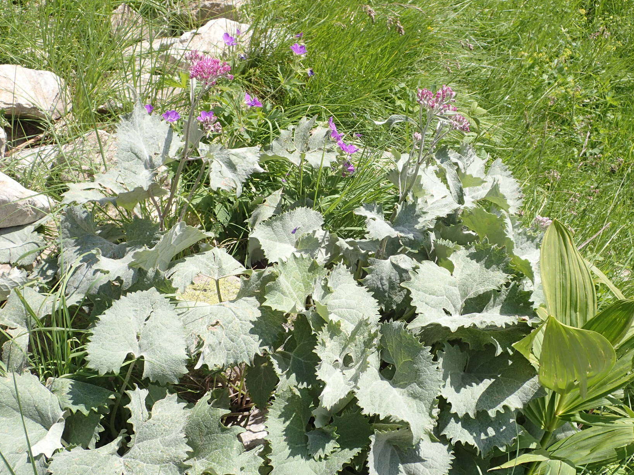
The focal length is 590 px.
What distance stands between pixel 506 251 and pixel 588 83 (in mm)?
2538

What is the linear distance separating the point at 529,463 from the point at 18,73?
253 centimetres

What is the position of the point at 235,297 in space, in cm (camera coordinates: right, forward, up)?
(-29, 209, -21)

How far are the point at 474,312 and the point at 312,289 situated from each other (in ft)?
1.67

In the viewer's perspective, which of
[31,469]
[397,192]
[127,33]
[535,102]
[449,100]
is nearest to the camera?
[31,469]

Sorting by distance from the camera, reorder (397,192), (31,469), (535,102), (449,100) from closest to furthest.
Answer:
(31,469)
(449,100)
(397,192)
(535,102)

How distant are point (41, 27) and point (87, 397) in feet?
6.30

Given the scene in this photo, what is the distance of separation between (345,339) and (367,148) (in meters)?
1.34

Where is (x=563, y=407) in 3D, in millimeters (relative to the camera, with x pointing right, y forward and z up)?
(757, 1795, -522)

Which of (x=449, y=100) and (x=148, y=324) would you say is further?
(x=449, y=100)

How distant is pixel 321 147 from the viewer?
2302 mm

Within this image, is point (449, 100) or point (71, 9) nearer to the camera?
point (449, 100)

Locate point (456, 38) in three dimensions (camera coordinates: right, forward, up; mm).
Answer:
(882, 3715, 1254)

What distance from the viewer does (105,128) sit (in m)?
2.74

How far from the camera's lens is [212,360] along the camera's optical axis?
64.4 inches

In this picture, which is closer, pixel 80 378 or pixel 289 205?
pixel 80 378

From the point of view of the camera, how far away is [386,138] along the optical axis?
2.92 m

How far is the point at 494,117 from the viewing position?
3.42m

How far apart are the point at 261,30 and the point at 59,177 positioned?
130cm

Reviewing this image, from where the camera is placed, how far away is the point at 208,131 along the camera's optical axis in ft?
6.60

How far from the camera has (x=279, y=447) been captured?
62.4 inches

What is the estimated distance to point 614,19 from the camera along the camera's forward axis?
178 inches

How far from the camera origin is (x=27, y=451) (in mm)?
1543
